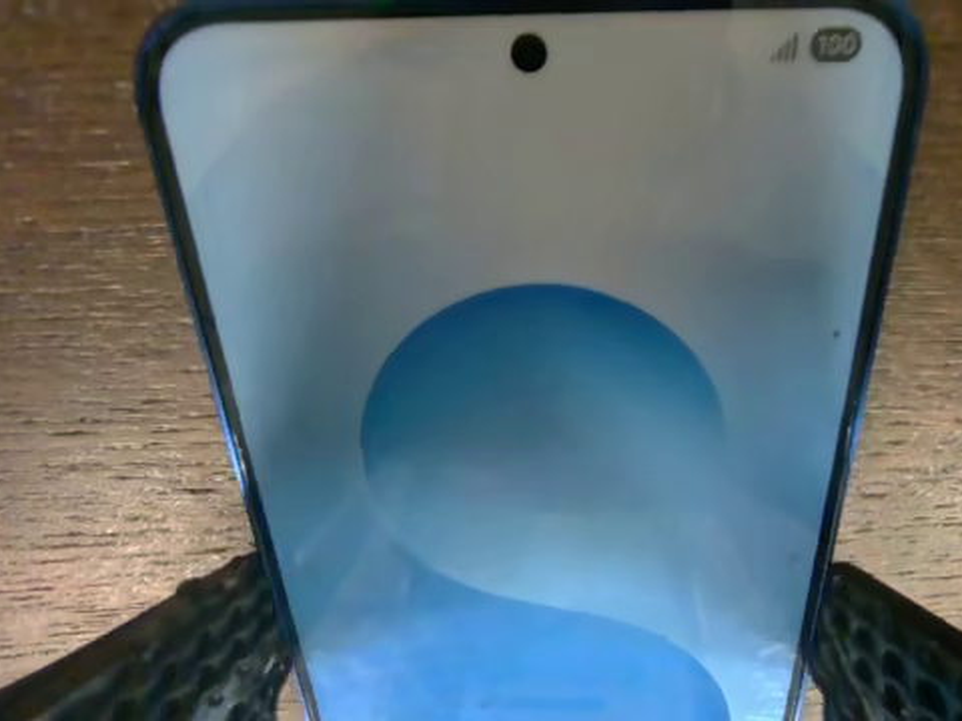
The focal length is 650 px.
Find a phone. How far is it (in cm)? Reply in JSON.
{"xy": [536, 213], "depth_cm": 6.6}
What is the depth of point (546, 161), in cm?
6.4
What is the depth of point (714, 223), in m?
0.067
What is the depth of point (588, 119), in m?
0.063
